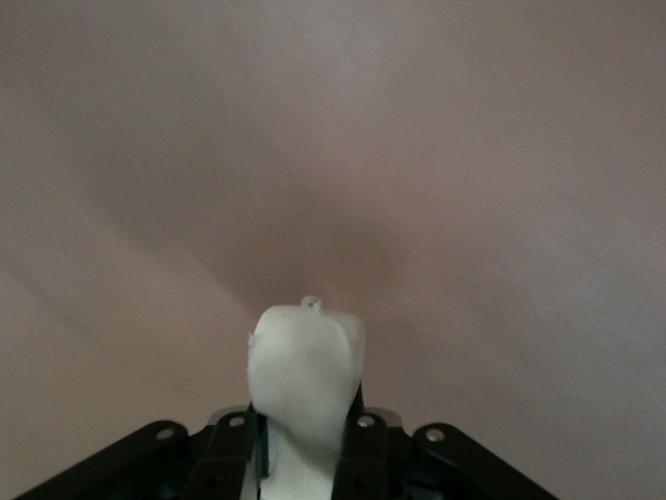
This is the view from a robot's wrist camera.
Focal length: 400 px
- quick check: the surface at (485, 370) or the surface at (27, 436) closer to cam?
- the surface at (485, 370)
- quick check: the surface at (619, 196) or the surface at (78, 140) closer to cam?
- the surface at (619, 196)
- What is the distance between the camera and the surface at (259, 261)?
- 204 mm
- Give me the direct distance from the surface at (27, 436) to the surface at (619, 196).
- 372 mm
- please estimate depth for the surface at (120, 104)
- 197 mm
- Is the separation between the surface at (238, 322) and the camera under 100 mm?
- no
